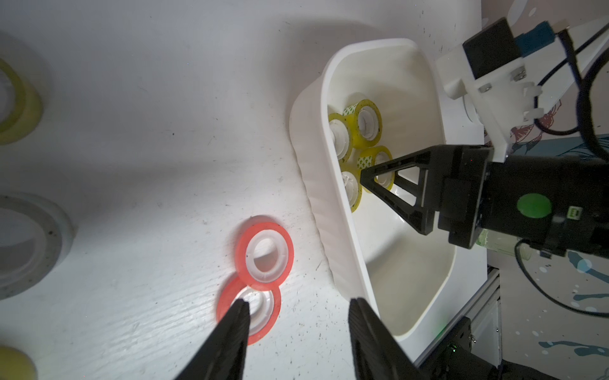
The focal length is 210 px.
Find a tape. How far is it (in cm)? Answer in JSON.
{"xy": [362, 115], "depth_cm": 23.9}
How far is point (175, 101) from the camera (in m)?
0.149
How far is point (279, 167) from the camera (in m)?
0.196
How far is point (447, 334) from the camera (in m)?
0.387
